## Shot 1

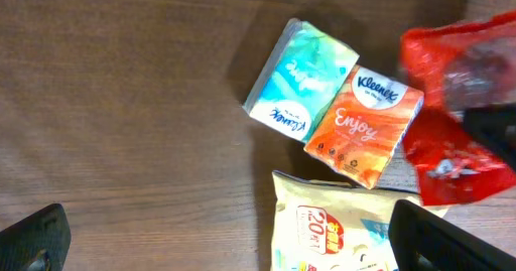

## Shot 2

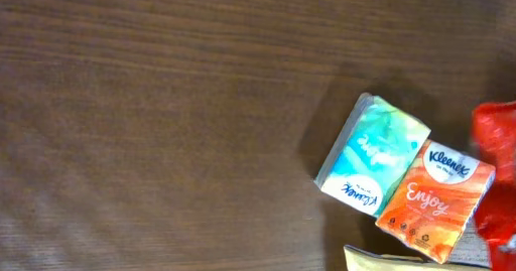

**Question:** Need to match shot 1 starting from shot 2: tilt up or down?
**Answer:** Down

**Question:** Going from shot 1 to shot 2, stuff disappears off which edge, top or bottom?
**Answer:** Bottom

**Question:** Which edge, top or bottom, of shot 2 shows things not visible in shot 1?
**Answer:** Top

